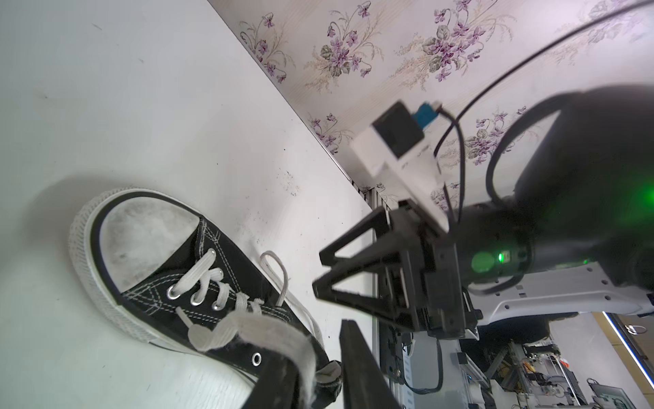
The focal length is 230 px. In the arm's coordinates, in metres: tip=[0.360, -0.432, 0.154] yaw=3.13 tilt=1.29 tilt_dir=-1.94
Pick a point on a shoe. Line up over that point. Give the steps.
Shoe: pixel (166, 276)
Where the gripper would land: (179, 356)
Gap right in the picture ≈ -0.036 m
Gap up in the picture ≈ 0.037 m
Picture right, in the arm's axes = (cos(yaw), sin(yaw)) = (cos(3.13), sin(3.13)) = (-1.000, 0.012)
Picture up, in the arm's axes = (-sin(yaw), cos(yaw)) = (-0.012, -1.000)
Move = gap right * picture right + gap up * picture up = -0.036 * (-1.000, 0.012) + 0.037 * (-0.012, -1.000) = (0.036, -0.037) m
Target = tip + move = (0.360, -0.432) + (0.036, -0.037) = (0.396, -0.469) m
Distance to move = sqrt(0.036^2 + (-0.037)^2) = 0.052 m
Lined up already (within 0.02 m)? 0.052 >= 0.02, so no
